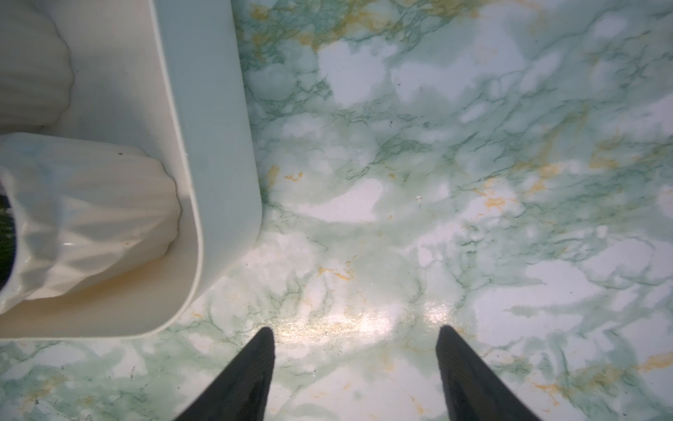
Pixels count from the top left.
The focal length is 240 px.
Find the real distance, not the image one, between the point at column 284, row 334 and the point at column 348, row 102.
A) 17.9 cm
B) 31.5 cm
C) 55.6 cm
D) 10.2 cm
A)

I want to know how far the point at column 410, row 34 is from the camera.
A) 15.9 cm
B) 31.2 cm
A)

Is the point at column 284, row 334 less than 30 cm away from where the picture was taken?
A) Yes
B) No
A)

